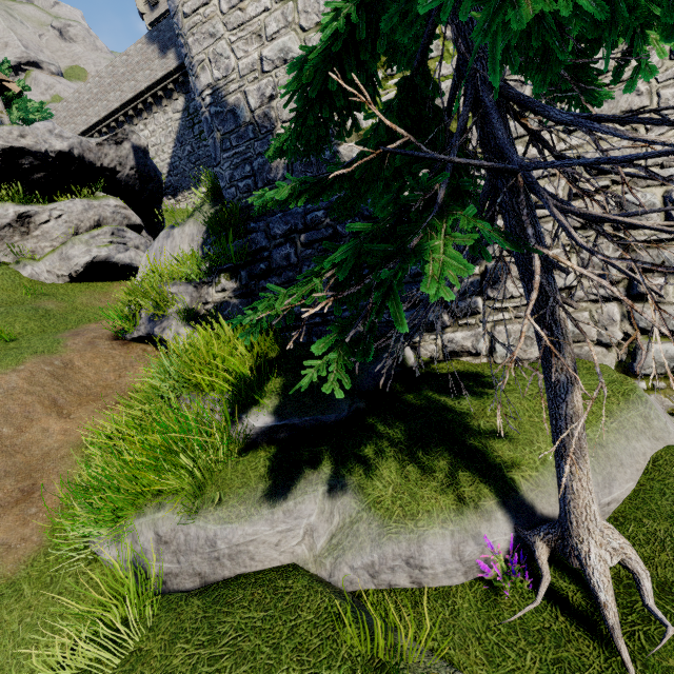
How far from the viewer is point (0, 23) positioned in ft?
213

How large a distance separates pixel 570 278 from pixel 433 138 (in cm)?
351

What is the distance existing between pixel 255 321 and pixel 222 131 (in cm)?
667

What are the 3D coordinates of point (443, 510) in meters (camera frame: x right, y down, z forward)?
(1.05, 1.70, 3.30)

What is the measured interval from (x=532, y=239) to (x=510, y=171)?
392 mm

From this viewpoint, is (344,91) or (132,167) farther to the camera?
(132,167)

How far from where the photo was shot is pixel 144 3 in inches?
1752

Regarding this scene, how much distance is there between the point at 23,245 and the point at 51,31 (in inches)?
4301

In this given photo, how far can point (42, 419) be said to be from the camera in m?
5.62

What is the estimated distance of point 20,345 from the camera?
700 centimetres

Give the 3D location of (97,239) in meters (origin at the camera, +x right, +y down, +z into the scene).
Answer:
(-8.13, -3.30, 11.43)

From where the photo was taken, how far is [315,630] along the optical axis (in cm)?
264

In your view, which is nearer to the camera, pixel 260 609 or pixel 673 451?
pixel 260 609

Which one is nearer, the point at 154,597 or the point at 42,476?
the point at 154,597

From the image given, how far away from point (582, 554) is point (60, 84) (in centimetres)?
9734

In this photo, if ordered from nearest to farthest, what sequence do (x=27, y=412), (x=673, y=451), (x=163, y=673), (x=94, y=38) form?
(x=163, y=673)
(x=673, y=451)
(x=27, y=412)
(x=94, y=38)

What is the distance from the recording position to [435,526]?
321cm

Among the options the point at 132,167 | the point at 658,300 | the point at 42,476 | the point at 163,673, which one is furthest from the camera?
the point at 132,167

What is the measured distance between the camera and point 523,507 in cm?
330

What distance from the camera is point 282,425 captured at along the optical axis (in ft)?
14.0

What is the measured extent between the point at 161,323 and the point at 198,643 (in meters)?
5.50

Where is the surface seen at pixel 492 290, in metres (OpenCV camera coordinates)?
(2.39, -0.72, 5.19)

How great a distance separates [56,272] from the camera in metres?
10.9
